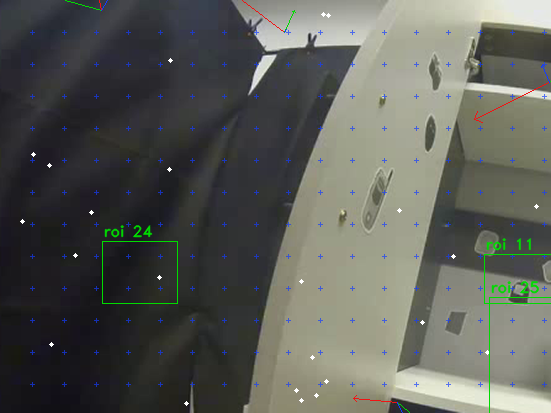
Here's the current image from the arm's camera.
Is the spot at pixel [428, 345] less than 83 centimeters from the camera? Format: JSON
{"value": true}
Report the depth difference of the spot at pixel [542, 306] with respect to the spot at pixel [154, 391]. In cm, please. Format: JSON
{"value_cm": -30.4}
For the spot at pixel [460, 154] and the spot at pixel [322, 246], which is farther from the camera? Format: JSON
{"value": "spot at pixel [460, 154]"}
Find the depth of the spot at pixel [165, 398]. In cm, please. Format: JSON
{"value_cm": 86.8}
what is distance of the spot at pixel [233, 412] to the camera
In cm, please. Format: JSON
{"value_cm": 95.5}
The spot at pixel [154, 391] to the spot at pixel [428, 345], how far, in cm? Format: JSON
{"value_cm": 66.7}
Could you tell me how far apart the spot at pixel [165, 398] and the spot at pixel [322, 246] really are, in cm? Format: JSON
{"value_cm": 86.8}
